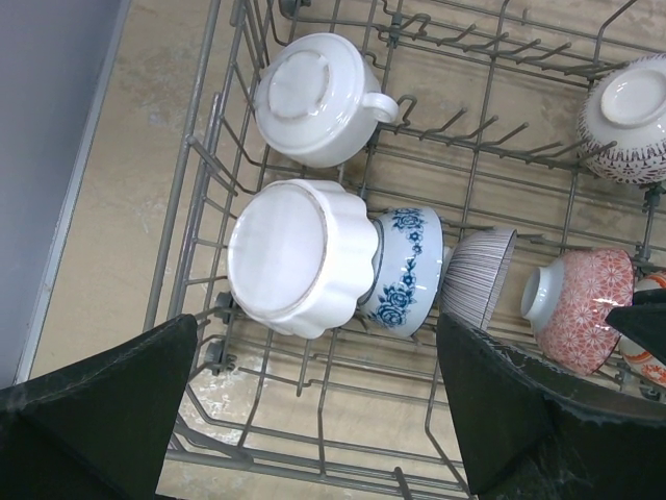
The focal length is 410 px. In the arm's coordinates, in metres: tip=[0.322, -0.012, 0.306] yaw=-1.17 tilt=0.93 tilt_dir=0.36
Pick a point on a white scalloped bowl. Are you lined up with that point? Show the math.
White scalloped bowl: at (297, 255)
Where the gripper would land, going straight down: (314, 306)
Offset right in the image ≈ -0.013 m
Offset up in the image ≈ 0.039 m
Image right, in the arm's axes = (cos(yaw), sin(yaw)) = (cos(-1.17), sin(-1.17)) = (0.390, -0.921)
Image up, in the arm's axes = (-sin(yaw), cos(yaw)) = (0.921, 0.390)
Move = offset right × image right + offset up × image up = -0.013 × (0.390, -0.921) + 0.039 × (0.921, 0.390) = (0.031, 0.027) m
New position = tip + move = (0.322, -0.012) + (0.031, 0.027) = (0.353, 0.015) m
Length of the move = √(0.031² + 0.027²) = 0.041 m
Lined up (within 0.02 m)? 0.041 ≥ 0.02, so no
